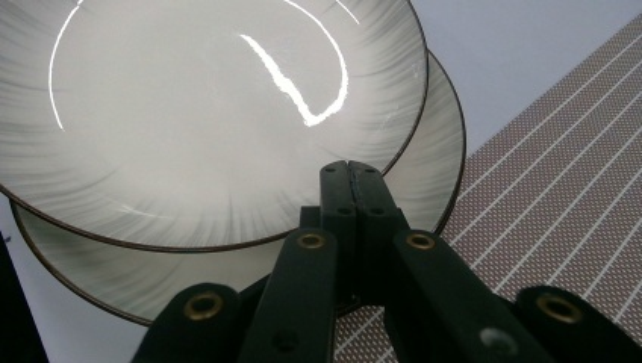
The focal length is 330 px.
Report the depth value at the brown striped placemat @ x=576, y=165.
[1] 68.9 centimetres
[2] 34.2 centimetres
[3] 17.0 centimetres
3
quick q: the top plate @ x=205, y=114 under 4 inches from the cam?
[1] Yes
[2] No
2
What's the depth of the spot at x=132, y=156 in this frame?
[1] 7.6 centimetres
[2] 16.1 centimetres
2
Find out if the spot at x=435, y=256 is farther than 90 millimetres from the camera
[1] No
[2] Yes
1
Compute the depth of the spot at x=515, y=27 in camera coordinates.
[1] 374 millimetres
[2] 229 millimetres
2
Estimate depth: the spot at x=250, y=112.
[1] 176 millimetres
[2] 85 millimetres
1
